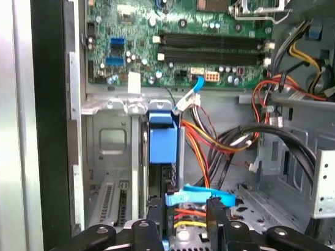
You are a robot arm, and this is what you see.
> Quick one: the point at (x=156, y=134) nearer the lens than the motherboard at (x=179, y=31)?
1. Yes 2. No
1.
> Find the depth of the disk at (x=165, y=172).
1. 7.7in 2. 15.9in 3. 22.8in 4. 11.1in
1.
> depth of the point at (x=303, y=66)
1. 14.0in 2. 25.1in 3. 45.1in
1.
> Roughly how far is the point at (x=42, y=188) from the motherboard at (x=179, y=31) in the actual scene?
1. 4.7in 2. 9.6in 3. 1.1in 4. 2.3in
2.
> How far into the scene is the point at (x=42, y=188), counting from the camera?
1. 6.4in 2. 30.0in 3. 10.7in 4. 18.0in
1.
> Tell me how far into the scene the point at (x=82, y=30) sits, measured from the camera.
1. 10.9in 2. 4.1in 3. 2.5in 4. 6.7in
1.
